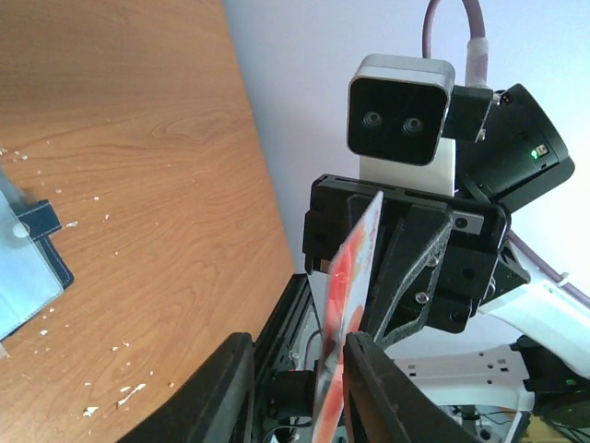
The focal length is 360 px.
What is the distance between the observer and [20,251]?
0.729 ft

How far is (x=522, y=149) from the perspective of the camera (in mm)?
216

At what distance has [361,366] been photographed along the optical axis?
0.074 m

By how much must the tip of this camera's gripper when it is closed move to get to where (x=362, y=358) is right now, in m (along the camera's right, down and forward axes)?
(0.014, -0.006, -0.019)

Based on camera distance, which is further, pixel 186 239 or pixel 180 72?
pixel 180 72

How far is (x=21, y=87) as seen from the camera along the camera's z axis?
25.8 centimetres

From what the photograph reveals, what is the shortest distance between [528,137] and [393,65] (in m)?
0.113

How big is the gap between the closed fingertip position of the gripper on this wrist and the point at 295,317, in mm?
625

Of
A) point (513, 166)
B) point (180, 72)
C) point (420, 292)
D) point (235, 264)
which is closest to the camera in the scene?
point (420, 292)

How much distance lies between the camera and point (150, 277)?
351 mm

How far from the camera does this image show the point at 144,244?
351 millimetres

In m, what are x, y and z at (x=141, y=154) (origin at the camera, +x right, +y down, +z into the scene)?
(-0.155, -0.070, 0.369)

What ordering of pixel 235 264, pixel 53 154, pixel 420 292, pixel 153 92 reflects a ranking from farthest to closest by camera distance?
pixel 235 264 → pixel 153 92 → pixel 53 154 → pixel 420 292

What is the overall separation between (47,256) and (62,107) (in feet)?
0.411

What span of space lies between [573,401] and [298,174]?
55.3 cm

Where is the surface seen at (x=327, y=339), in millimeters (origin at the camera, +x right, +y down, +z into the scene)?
(9, 29, 88)

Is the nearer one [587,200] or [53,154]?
[53,154]

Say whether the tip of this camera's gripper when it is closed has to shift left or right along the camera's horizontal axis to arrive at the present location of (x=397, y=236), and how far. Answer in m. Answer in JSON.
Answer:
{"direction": "right", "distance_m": 0.044}

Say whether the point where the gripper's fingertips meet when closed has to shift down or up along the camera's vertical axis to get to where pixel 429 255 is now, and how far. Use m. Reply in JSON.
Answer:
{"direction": "up", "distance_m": 0.021}

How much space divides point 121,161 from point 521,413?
1.674ft

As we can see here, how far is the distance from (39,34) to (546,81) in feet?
2.295

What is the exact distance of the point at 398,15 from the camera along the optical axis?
0.624m

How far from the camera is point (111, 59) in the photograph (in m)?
0.349

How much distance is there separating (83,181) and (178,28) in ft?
0.965

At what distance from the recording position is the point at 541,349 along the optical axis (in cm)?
41.2

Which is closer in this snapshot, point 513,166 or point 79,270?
point 513,166

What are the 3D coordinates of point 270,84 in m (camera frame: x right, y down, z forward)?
(-0.042, -0.272, 0.711)
